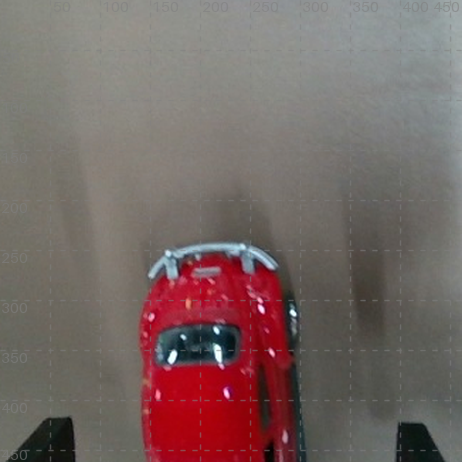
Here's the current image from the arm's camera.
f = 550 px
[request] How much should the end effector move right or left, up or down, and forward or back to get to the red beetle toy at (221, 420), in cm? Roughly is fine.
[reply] 0 centimeters to the left, 1 centimeter up, 2 centimeters back.
